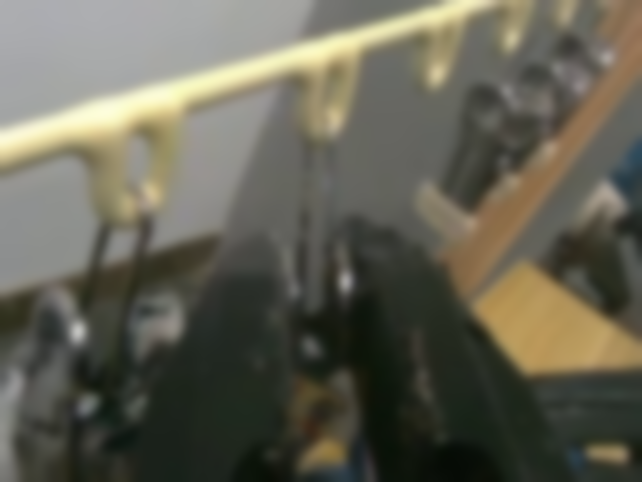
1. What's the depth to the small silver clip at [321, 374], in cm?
10
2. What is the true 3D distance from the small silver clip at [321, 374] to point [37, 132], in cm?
6
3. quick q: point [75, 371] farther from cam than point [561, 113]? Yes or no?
No
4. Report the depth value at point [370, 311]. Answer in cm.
8
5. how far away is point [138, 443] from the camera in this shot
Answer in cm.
6
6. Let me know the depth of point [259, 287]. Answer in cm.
8
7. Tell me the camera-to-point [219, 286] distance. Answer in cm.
8
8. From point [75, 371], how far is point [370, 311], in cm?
4
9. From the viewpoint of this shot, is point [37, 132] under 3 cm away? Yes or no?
No
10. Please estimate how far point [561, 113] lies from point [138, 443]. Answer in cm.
17
